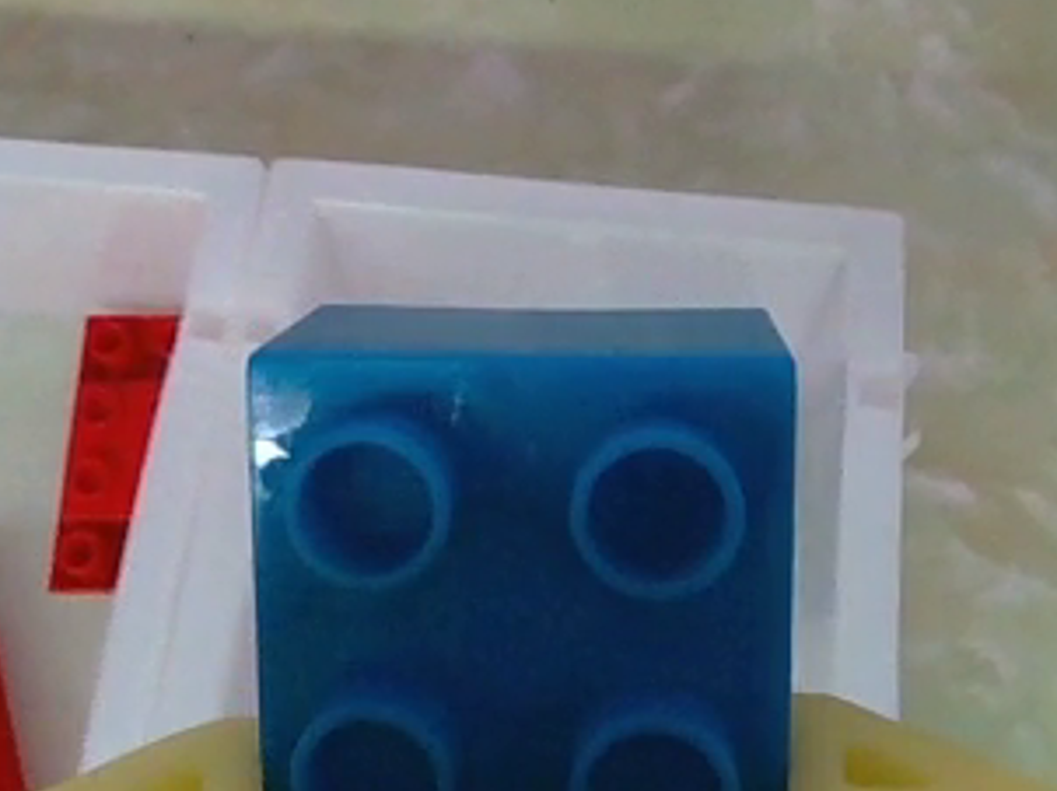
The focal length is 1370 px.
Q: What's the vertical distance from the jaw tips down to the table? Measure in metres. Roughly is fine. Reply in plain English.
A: The tool tip's height over the table is 0.21 metres.
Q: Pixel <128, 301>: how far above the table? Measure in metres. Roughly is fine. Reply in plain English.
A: Measured up from the table, pixel <128, 301> is at 0.02 metres.
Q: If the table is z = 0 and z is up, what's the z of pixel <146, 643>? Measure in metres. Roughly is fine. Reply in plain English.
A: Relative to the table, the height of pixel <146, 643> is 0.08 metres.
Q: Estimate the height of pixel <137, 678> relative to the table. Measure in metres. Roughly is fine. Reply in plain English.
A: Measured up from the table, pixel <137, 678> is at 0.08 metres.
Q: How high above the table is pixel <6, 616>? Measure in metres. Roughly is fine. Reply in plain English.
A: Pixel <6, 616> is 0.00 metres above the table.
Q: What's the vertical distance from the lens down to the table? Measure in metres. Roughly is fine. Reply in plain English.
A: The camera is 0.31 metres above the table.
